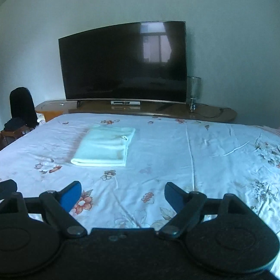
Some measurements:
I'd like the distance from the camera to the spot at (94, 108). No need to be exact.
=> 138 centimetres
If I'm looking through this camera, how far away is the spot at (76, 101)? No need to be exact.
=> 157 centimetres
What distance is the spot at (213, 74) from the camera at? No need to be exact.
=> 130 centimetres
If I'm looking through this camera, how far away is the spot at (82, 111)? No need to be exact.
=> 137 centimetres
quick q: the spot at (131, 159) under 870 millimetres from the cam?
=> yes
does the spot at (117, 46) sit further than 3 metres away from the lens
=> no
